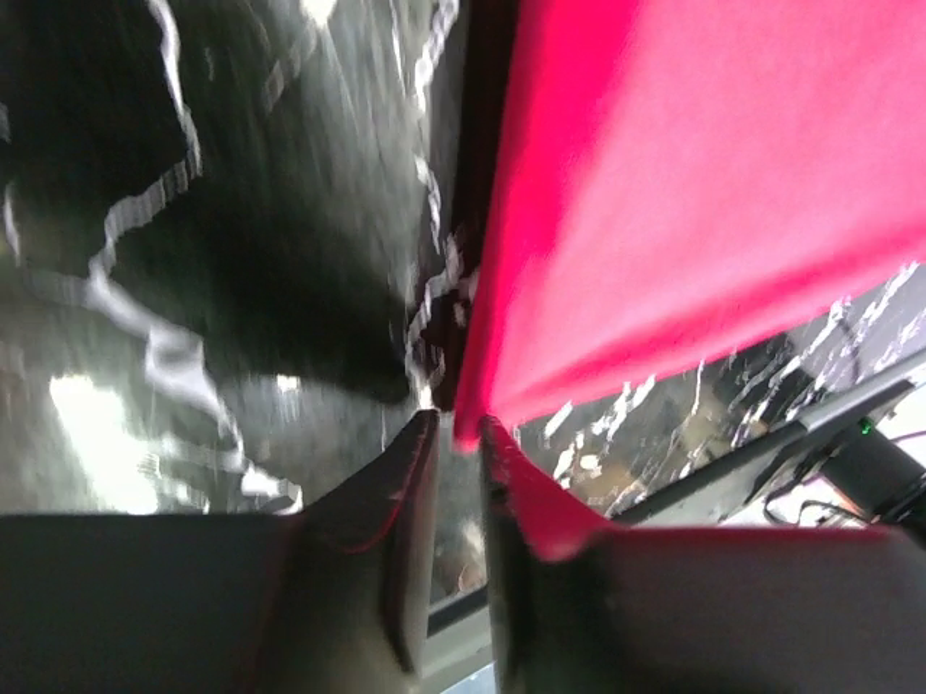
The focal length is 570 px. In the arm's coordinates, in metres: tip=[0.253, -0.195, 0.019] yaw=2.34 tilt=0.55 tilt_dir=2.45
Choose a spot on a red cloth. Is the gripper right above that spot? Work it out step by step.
Red cloth: pixel (712, 174)
Spot straight below the gripper: (450, 415)
Offset right in the picture ≈ 0.074 m
Offset up in the picture ≈ 0.052 m
Picture right, in the arm's axes = (cos(yaw), sin(yaw)) = (cos(2.34), sin(2.34)) = (-0.696, 0.718)
Picture up, in the arm's axes = (-sin(yaw), cos(yaw)) = (-0.718, -0.696)
Move = offset right × picture right + offset up × picture up = 0.074 × (-0.696, 0.718) + 0.052 × (-0.718, -0.696) = (-0.089, 0.017) m
Goal = tip + move = (0.253, -0.195) + (-0.089, 0.017) = (0.164, -0.178) m
Length of the move = √((-0.089)² + 0.017²) = 0.091 m
Lined up (within 0.02 m)? 0.091 ≥ 0.02, so no
